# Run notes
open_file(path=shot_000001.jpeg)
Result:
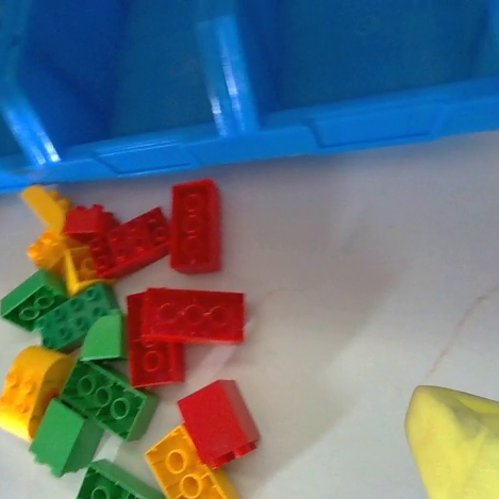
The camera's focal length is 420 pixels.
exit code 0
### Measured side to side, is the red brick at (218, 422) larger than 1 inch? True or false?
True

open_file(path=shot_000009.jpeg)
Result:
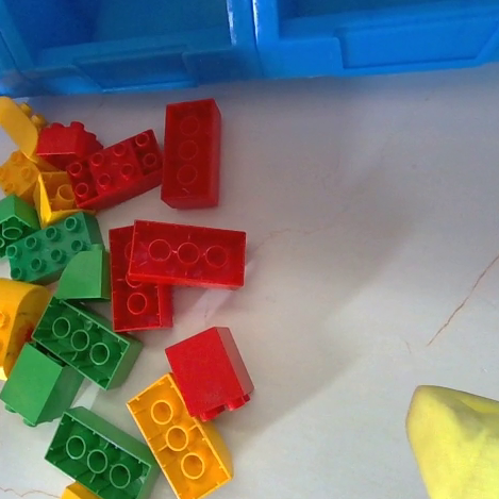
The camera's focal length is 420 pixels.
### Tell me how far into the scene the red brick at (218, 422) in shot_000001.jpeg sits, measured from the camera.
9.5 inches, roughly.

